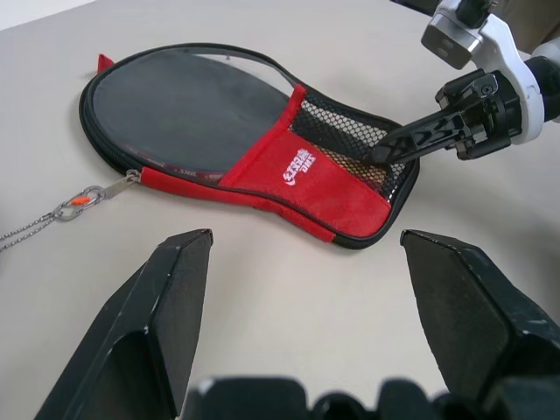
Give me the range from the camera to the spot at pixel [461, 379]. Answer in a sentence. Seen from the camera, the spot at pixel [461, 379] lies at a depth of 7.1 centimetres.
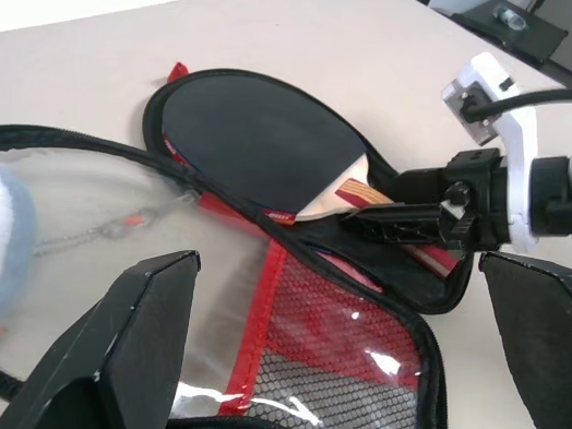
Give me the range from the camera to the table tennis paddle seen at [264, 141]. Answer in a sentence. Seen from the camera, the table tennis paddle seen at [264, 141] lies at a depth of 31.5 centimetres.
